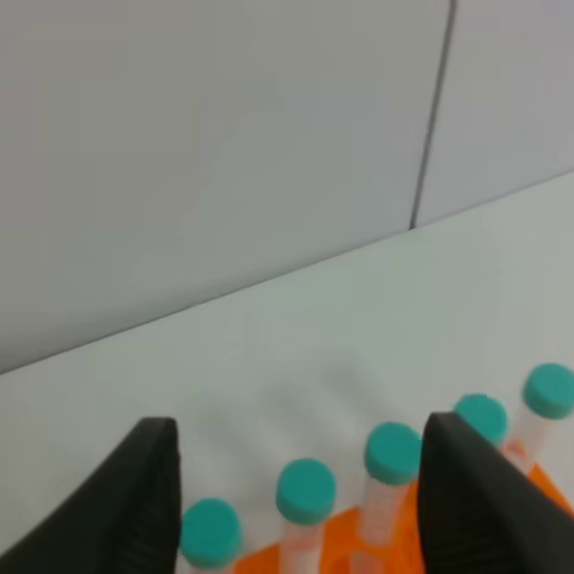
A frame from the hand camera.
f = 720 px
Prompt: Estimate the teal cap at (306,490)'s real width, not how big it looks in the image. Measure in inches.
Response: I'd say 0.8 in.

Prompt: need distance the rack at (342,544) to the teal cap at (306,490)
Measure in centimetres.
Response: approx 7.2 cm

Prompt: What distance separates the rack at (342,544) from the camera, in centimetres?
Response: I'd say 30.0 cm.

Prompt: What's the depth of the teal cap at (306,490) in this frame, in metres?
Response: I'd say 0.242 m.

